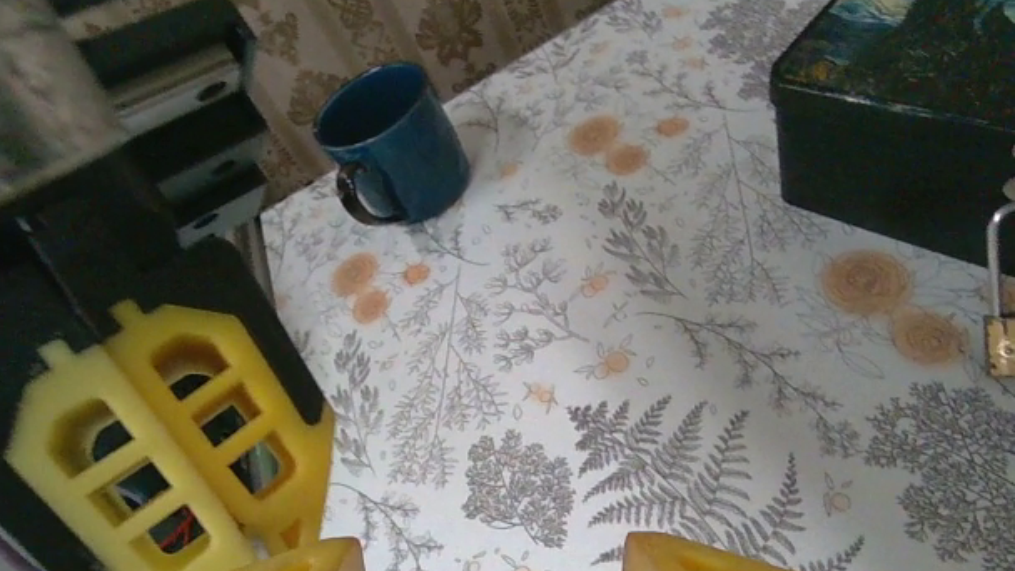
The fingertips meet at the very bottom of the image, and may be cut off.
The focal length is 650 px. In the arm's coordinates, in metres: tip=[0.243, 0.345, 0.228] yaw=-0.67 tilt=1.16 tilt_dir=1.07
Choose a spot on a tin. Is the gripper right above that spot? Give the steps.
Tin: pixel (907, 104)
Going straight down, the gripper lands: below the image
Offset right in the image ~ 0.147 m
Offset up in the image ~ 0.209 m
Image right, in the arm's axes = (cos(yaw), sin(yaw)) = (cos(-0.67), sin(-0.67)) = (0.784, -0.621)
Image up, in the arm's axes = (-sin(yaw), cos(yaw)) = (0.621, 0.784)
Move = offset right * image right + offset up * image up = 0.147 * (0.784, -0.621) + 0.209 * (0.621, 0.784) = (0.245, 0.073) m
Goal = tip + move = (0.243, 0.345) + (0.245, 0.073) = (0.488, 0.418) m
Distance to move = sqrt(0.245**2 + 0.073**2) = 0.256 m
Lined up (within 0.02 m)? 0.256 >= 0.02, so no
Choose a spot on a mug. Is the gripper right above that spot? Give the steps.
Mug: pixel (394, 144)
Going straight down, the gripper lands: below the image
Offset right in the image ~ -0.111 m
Offset up in the image ~ 0.330 m
Image right, in the arm's axes = (cos(yaw), sin(yaw)) = (cos(-0.67), sin(-0.67)) = (0.784, -0.621)
Image up, in the arm's axes = (-sin(yaw), cos(yaw)) = (0.621, 0.784)
Move = offset right * image right + offset up * image up = -0.111 * (0.784, -0.621) + 0.330 * (0.621, 0.784) = (0.118, 0.328) m
Goal = tip + move = (0.243, 0.345) + (0.118, 0.328) = (0.361, 0.673) m
Distance to move = sqrt(0.118**2 + 0.328**2) = 0.349 m
Lined up (within 0.02 m)? 0.349 >= 0.02, so no
